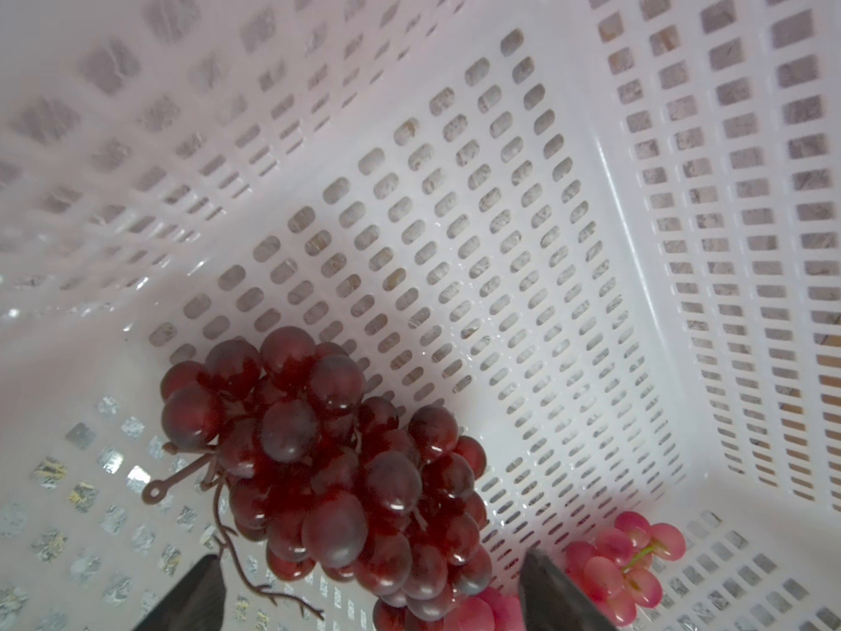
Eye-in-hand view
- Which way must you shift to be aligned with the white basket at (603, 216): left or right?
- Right, judging by the image.
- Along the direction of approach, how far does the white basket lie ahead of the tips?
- Close to 115 mm.
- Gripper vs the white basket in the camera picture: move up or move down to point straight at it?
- I'd say up.
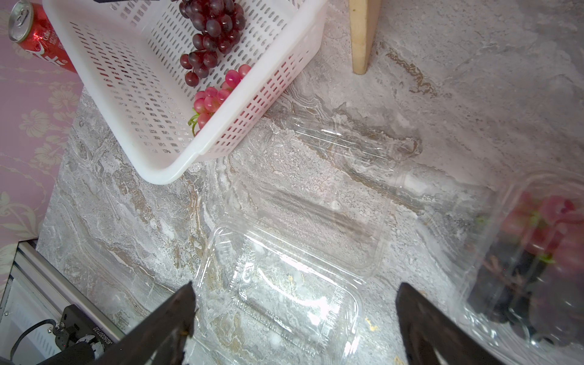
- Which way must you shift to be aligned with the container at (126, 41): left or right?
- Left, judging by the image.
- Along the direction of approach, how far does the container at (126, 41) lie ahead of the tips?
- Close to 330 mm.
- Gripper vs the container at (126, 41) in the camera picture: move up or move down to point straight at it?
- I'd say up.
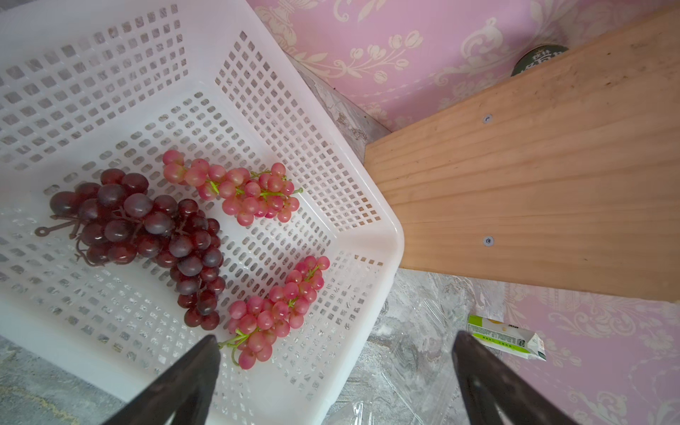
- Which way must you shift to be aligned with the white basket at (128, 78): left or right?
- Left, judging by the image.
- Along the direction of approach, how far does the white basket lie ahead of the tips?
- Close to 177 mm.
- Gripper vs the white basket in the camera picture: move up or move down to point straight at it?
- I'd say up.
